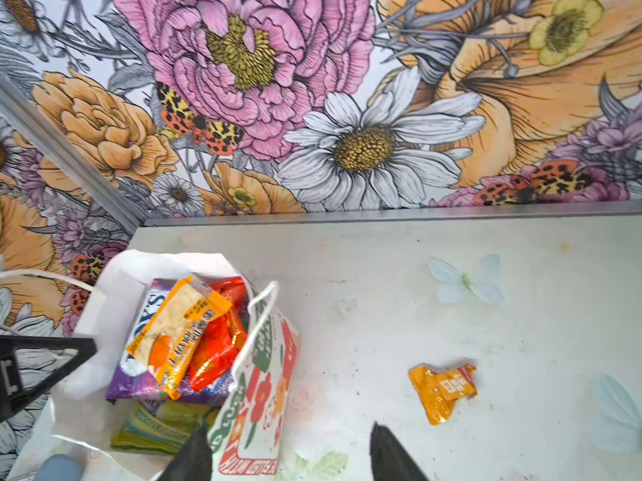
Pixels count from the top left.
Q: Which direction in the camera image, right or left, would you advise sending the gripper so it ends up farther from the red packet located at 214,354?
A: right
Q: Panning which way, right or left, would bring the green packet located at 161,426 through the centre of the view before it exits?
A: left
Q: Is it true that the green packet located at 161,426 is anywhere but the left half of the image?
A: no
